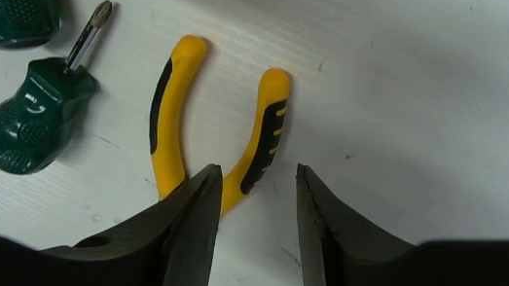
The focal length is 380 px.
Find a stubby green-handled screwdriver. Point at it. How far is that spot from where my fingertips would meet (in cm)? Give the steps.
Where the fingertips would meet: pixel (257, 174), depth ≈ 14.9 cm
Stubby green-handled screwdriver: pixel (30, 128), depth ≈ 17.2 cm
Ahead = object depth − fingertip depth = 17.2 − 14.9 = 2.3 cm
Right of the fingertips ≈ -10.5 cm
Down from the fingertips ≈ -1.8 cm
Straight-line distance = √(ahead² + right² + down²) = √(2.3² + (-10.5)² + (-1.8)²) = 10.9 cm
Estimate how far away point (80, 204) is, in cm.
22.1
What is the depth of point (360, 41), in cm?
14.5
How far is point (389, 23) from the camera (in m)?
0.14
